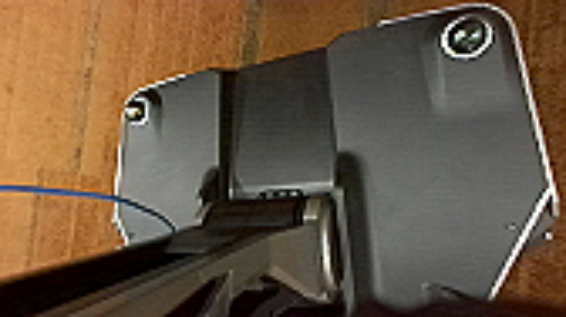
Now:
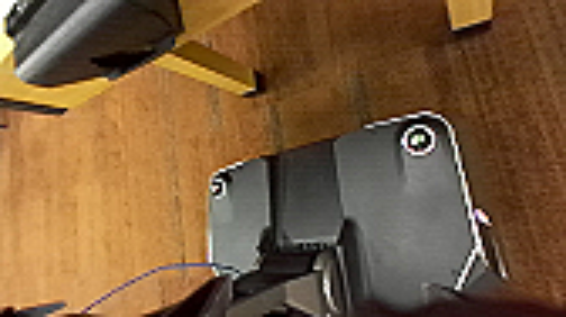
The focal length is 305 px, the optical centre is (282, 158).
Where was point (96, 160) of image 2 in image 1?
out of view
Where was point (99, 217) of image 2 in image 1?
out of view
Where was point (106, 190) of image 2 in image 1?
out of view
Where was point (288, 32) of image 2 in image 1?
out of view
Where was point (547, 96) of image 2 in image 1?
out of view
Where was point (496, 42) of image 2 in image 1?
out of view
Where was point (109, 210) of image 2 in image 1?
out of view
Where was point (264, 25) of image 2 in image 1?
out of view
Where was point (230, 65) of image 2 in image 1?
out of view
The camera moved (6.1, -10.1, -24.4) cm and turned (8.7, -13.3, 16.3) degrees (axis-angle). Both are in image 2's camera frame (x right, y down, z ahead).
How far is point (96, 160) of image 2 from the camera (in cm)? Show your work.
Same point in image 1: out of view, so can't triangulate
Depth by eye: about 197.2 cm
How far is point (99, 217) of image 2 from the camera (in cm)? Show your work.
Same point in image 1: out of view, so can't triangulate
Depth by eye: about 191.3 cm
